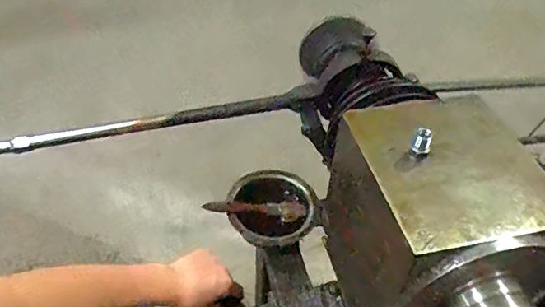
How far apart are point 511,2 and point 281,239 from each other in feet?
1.911

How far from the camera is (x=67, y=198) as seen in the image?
4.287 feet

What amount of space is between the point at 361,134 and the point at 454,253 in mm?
156

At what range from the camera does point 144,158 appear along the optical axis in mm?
1327

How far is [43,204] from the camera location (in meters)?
1.262

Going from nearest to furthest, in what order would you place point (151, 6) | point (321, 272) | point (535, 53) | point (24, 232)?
point (151, 6) → point (321, 272) → point (535, 53) → point (24, 232)

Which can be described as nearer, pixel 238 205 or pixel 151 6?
pixel 151 6

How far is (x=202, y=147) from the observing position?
1394 millimetres

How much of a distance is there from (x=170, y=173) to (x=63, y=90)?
88.4 centimetres

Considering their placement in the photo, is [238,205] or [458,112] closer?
[458,112]

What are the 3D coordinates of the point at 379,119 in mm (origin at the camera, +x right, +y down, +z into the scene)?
(109, -34, 486)

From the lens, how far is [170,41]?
0.428 m

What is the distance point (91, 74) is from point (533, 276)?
1.916 ft

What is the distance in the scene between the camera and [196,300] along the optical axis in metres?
0.596

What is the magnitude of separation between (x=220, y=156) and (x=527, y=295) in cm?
96.8

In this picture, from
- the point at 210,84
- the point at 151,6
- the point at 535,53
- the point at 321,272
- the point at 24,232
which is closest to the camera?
the point at 151,6

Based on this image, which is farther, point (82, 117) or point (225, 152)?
point (225, 152)

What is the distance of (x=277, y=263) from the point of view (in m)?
0.692

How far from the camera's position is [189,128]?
132.8 centimetres

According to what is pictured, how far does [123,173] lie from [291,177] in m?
0.742

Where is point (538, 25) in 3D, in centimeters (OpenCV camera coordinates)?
(48.9, -23.5, 87.8)

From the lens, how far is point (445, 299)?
403 mm

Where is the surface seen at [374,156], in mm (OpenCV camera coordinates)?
(107, 3, 500)
